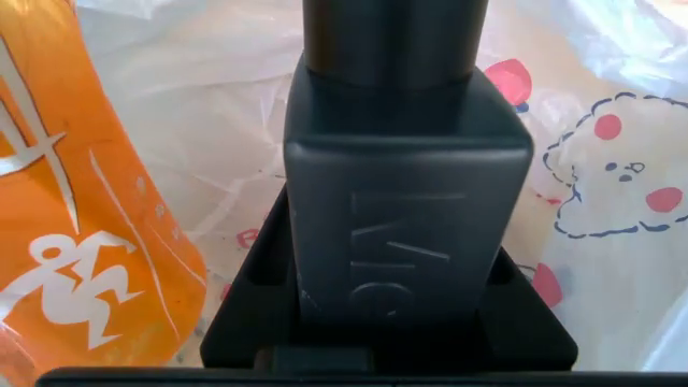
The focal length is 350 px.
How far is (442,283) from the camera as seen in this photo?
0.213 ft

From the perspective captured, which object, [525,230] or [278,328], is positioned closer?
[278,328]

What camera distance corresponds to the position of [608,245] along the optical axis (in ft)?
0.388

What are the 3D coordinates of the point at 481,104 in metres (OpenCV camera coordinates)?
(0.022, -0.015, 0.056)

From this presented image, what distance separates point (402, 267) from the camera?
0.205 ft

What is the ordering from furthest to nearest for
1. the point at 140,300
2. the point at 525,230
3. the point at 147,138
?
1. the point at 147,138
2. the point at 525,230
3. the point at 140,300

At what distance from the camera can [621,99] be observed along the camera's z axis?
5.55 inches

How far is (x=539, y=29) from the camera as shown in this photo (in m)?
0.145

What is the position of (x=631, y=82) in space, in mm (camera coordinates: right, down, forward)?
(114, -45, 137)

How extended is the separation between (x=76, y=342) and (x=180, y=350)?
36 millimetres

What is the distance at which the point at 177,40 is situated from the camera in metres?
0.197

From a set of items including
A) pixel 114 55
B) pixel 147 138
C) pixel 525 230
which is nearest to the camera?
pixel 525 230

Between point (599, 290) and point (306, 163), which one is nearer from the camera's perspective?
point (306, 163)

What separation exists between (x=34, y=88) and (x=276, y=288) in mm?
66

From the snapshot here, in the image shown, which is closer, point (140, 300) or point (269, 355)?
point (269, 355)

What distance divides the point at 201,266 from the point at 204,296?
0.043ft

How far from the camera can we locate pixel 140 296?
10.8 centimetres

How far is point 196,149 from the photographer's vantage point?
0.771ft

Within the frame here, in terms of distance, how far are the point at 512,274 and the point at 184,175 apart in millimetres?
203

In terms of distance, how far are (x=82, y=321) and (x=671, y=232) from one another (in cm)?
17.3

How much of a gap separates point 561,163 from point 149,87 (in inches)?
9.24

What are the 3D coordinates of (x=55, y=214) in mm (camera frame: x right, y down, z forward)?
(-66, 4, 80)

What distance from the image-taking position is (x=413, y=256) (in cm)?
6.1
